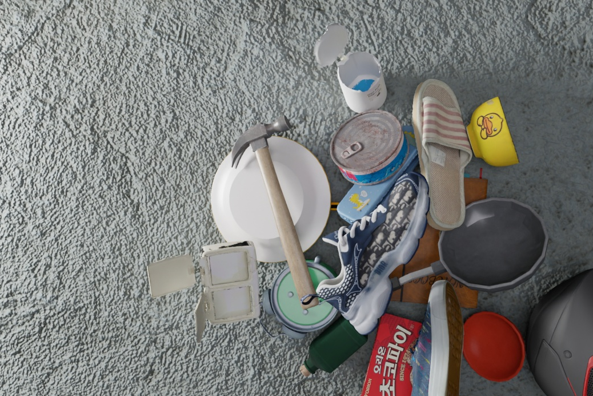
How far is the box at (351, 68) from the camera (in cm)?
88.1
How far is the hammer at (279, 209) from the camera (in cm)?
90.2
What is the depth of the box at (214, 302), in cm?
89.5
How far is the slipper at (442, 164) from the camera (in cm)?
88.2
